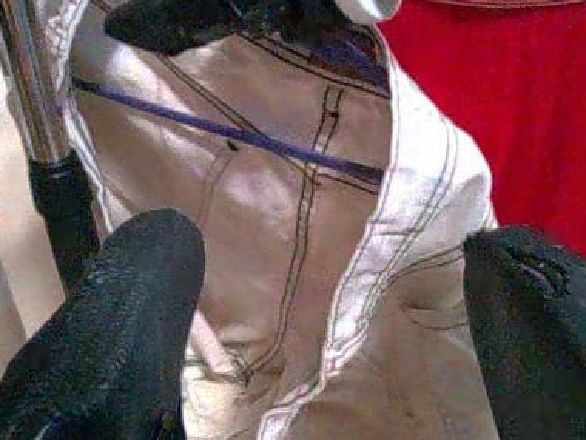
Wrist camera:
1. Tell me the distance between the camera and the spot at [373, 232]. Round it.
0.25 meters.
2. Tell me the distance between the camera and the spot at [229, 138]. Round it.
0.35 meters.
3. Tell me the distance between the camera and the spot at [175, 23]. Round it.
0.29 meters.
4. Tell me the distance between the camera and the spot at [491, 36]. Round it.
0.46 meters.
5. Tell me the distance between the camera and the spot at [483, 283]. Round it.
0.09 meters.
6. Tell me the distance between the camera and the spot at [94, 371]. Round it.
0.06 meters.
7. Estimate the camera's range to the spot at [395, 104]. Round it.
0.25 meters.
